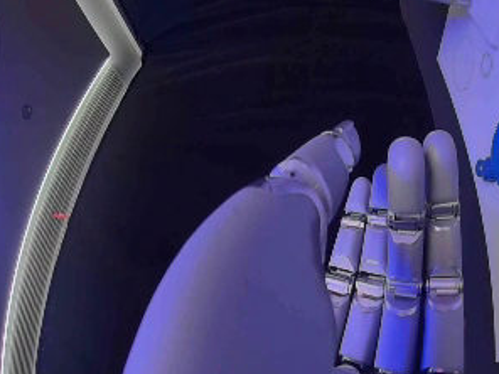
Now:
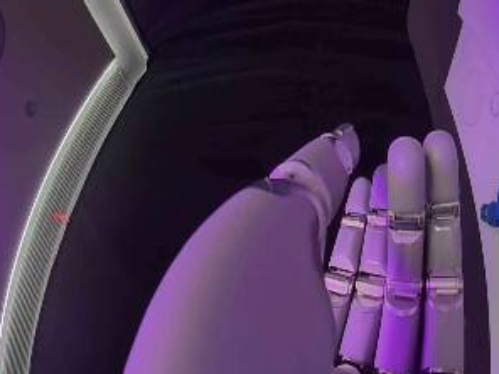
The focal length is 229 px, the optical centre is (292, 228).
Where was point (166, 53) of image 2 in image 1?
[159, 48]
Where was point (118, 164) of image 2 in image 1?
[117, 160]
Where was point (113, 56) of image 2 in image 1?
[108, 54]
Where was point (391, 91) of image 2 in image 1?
[386, 72]
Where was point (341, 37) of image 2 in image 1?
[335, 22]
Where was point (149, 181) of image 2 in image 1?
[148, 173]
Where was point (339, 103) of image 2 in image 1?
[335, 86]
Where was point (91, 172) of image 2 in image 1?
[90, 170]
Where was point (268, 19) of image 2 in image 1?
[262, 7]
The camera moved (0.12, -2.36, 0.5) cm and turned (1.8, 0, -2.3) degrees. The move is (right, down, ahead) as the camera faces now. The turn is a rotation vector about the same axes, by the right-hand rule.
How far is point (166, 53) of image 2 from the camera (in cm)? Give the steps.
Match in image 1: (159, 48)
Lens distortion: too large to triangulate
Depth by eye ~ 116.7 cm
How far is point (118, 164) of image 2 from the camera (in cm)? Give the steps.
Match in image 1: (117, 160)
Lens distortion: too large to triangulate
Depth by eye ~ 96.2 cm
